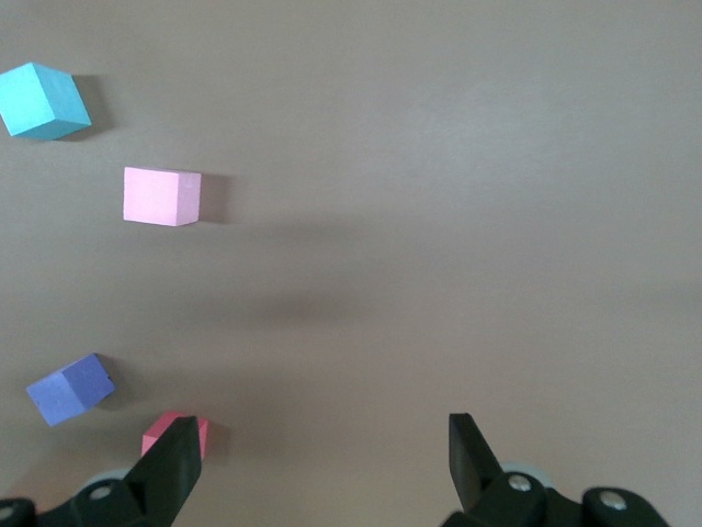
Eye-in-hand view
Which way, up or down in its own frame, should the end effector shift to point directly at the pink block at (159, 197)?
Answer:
Up.
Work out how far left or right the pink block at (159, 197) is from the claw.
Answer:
Left 19.7cm.
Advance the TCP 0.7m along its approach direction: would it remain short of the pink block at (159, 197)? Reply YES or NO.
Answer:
NO.
